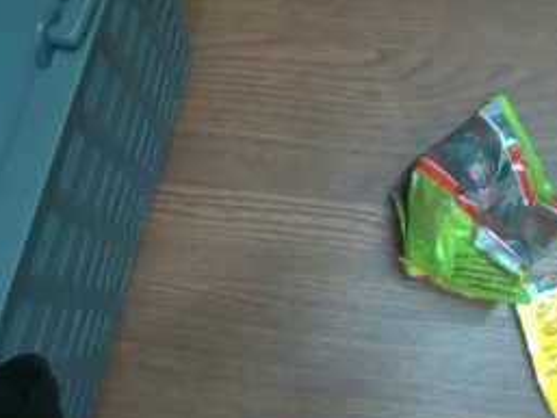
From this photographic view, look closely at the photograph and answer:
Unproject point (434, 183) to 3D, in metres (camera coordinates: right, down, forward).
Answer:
(0.104, -0.017, 0.461)

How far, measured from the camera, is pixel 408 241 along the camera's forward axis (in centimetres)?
47.1

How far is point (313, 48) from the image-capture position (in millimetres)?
545

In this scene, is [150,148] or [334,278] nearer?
[150,148]

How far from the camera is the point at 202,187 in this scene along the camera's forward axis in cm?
53.1

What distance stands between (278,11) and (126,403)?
0.303m

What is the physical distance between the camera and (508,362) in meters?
0.483

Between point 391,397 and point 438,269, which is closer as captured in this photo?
point 438,269

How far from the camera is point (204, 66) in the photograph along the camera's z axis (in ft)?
1.807

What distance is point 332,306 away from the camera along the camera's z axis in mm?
505

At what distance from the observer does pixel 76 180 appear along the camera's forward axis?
1.073 feet

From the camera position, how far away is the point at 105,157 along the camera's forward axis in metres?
0.363

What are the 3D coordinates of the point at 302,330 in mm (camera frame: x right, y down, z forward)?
(19, 84, 504)

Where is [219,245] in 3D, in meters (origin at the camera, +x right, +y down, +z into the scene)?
(-0.039, 0.025, 0.522)

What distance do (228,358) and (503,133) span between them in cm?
24.8

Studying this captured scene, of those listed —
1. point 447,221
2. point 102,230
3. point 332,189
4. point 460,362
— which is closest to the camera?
point 102,230

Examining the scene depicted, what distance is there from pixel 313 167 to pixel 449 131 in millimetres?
107

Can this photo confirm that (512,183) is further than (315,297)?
No

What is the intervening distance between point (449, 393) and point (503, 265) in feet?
0.328

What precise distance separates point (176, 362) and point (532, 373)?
0.802 ft

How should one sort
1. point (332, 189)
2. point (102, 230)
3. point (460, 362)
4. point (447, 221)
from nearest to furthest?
point (102, 230)
point (447, 221)
point (460, 362)
point (332, 189)

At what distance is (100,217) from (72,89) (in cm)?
12.9

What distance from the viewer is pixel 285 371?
0.500 meters
